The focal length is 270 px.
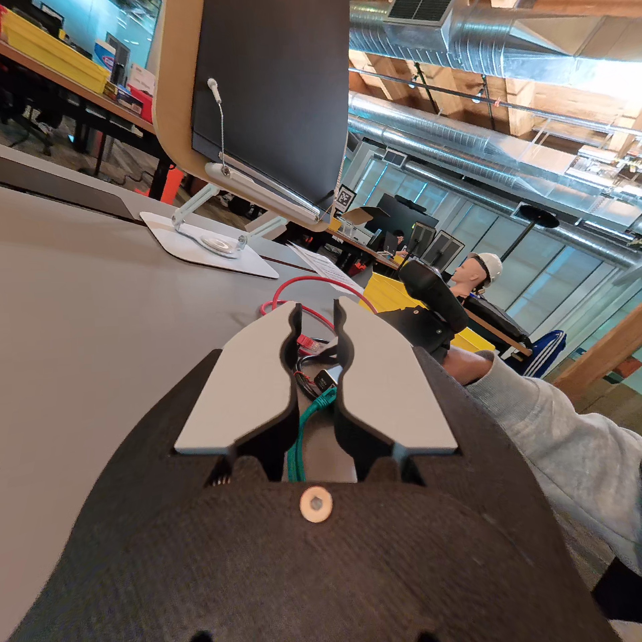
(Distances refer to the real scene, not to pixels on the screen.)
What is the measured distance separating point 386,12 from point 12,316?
4.092 meters

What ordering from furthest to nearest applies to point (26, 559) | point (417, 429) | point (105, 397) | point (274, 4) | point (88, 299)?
point (274, 4)
point (88, 299)
point (105, 397)
point (26, 559)
point (417, 429)

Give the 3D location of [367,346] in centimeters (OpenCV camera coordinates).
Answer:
(1.6, 0.9, 9.4)

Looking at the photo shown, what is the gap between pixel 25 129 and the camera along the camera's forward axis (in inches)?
99.39

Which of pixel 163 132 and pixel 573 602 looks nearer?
pixel 573 602

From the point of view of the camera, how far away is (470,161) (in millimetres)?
4869

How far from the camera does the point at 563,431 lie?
0.338m

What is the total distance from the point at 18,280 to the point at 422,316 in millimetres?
380

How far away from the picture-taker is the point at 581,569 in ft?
4.391

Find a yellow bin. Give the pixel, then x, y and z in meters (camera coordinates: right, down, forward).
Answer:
[389,291], at (0.147, -0.063, 0.581)

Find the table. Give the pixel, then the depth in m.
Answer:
[86, 313], 0.223 m

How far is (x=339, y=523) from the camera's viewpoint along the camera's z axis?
47mm

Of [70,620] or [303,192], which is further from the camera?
[303,192]

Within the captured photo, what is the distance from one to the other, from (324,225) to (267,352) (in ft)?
1.616

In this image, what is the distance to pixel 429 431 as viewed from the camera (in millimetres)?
67

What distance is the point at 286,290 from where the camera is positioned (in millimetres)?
526

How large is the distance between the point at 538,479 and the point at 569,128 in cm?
554.8

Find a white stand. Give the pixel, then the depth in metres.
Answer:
(208, 243), 0.479 metres

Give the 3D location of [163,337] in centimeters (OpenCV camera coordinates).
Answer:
(-14.4, 1.5, 24.6)

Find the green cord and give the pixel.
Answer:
[306, 416]

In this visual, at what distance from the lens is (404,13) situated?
2.498m

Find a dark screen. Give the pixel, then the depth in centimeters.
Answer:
(271, 104), 38.2 centimeters

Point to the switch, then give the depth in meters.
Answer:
(325, 378), 0.287 meters
